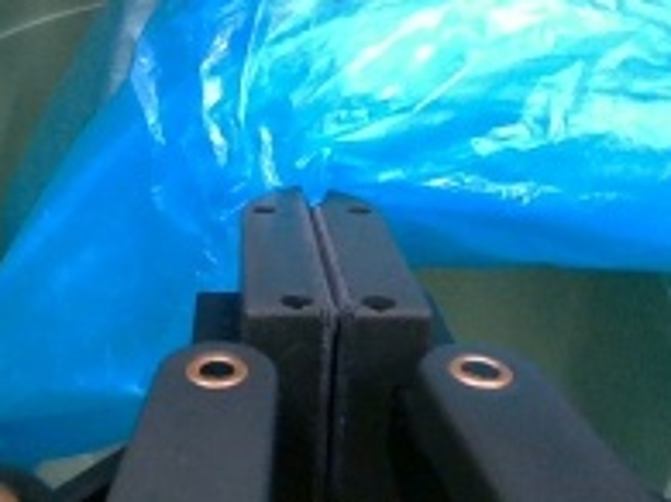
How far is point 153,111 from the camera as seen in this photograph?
5.54 inches

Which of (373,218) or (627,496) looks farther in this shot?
(373,218)

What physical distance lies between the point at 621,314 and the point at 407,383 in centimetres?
13.3

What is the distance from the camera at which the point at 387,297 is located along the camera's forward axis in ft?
0.262

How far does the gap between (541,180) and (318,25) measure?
47 mm

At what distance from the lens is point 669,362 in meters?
0.176

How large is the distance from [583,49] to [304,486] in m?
0.083

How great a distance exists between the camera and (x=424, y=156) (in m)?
0.116

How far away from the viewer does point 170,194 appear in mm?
129

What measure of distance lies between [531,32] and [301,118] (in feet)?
0.133

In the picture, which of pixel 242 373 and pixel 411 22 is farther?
pixel 411 22

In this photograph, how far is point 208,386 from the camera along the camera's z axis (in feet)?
0.223

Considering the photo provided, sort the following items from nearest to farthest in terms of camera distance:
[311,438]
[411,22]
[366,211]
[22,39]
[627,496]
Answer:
[627,496] < [311,438] < [366,211] < [411,22] < [22,39]

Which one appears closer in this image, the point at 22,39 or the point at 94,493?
the point at 94,493

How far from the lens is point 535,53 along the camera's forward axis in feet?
0.407

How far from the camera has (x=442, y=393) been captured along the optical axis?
70 millimetres

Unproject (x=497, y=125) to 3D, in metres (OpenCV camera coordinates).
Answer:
(0.025, -0.020, 0.122)

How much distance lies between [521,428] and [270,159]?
0.071 m

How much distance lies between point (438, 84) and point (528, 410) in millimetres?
68

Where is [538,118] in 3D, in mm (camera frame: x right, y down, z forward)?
(33, -22, 128)

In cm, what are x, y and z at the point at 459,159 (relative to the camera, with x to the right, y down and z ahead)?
(1.8, -1.4, 11.6)

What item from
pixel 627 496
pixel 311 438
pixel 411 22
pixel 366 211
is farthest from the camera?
pixel 411 22

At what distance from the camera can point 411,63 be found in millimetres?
126
